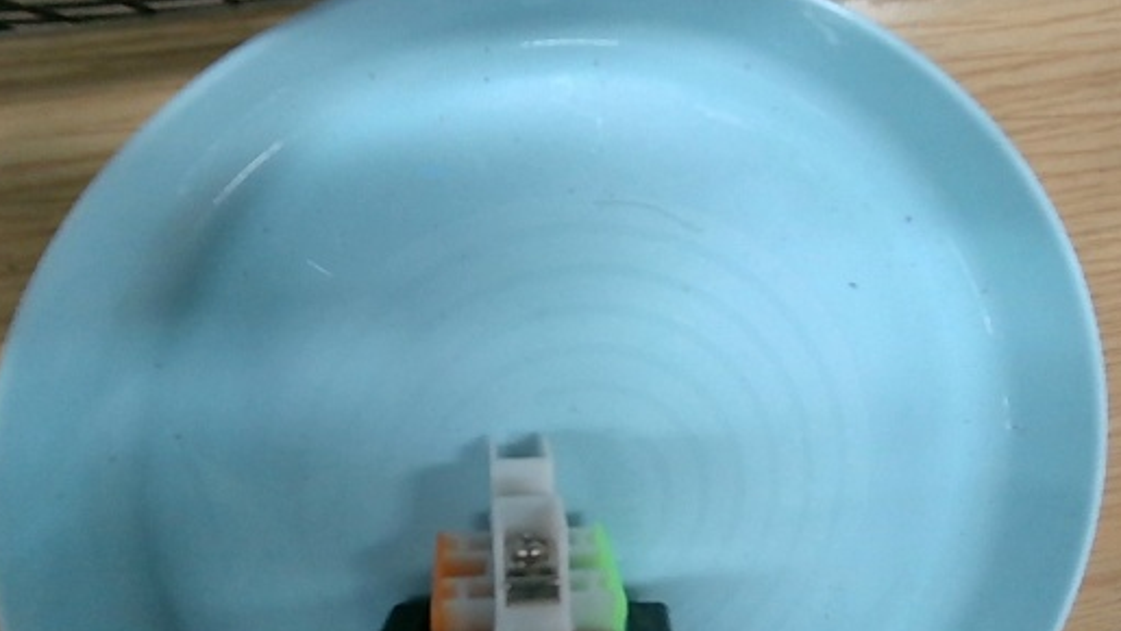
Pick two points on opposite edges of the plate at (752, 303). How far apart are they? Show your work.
Physical size ≈ 18.2 cm
Opposite edges: (4, 352), (1104, 366)
Size in pixels = √((1104 − 4)² + (366 − 352)²) = 1100 px
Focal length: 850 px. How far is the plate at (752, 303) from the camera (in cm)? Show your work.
Depth = focal length × physical size / size in pixels = 850 × 18.2 / 1100 = 14.1 cm
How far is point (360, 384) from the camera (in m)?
0.145
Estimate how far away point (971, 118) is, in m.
0.137
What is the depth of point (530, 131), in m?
0.137
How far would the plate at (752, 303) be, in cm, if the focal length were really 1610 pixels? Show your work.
Depth = focal length × physical size / size in pixels = 1610 × 18.2 / 1100 = 26.6 cm
